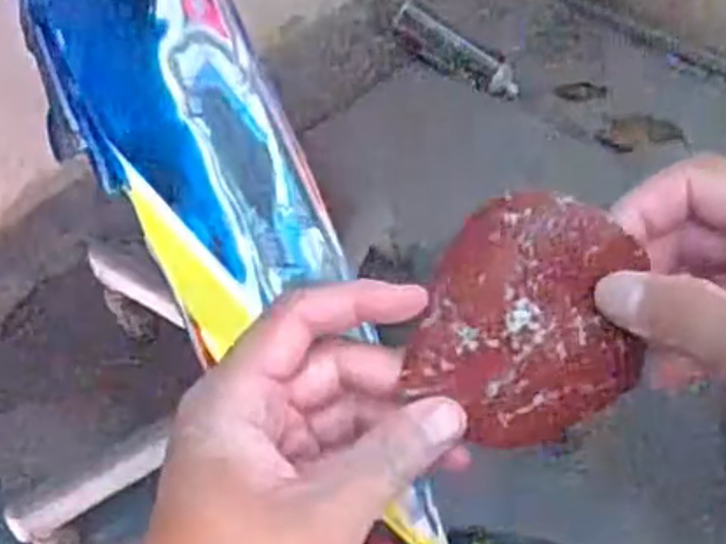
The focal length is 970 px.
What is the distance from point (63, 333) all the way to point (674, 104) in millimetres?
893

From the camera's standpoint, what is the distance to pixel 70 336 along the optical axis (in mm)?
1197

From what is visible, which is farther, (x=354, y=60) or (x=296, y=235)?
(x=354, y=60)

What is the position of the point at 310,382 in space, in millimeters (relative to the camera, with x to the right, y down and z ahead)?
(-18, 38, 338)

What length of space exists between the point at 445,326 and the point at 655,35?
1.17 meters

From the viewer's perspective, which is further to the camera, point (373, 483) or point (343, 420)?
point (343, 420)

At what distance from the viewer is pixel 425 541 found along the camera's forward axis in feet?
1.68

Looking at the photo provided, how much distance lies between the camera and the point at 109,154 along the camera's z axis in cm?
49.5

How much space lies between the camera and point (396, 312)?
32.9 centimetres

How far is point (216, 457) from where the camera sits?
1.002ft

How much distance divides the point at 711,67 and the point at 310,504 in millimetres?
1200

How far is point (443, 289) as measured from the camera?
0.33 m

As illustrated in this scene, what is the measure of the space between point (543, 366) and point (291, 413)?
88 millimetres

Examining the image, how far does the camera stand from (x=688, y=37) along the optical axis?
52.68 inches

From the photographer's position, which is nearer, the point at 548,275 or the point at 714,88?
the point at 548,275

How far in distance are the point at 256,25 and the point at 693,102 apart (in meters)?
0.62

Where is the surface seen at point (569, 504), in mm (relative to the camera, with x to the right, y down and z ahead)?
(176, 199, 819)

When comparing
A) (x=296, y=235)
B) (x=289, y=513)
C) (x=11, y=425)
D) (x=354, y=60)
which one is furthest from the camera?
(x=354, y=60)

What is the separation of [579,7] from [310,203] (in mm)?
1070

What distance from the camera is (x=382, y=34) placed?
4.394ft

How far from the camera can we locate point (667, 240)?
12.62 inches

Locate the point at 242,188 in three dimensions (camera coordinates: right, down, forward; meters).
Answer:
(-0.060, -0.042, 0.489)

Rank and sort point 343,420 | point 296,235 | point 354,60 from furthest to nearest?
point 354,60 > point 296,235 > point 343,420
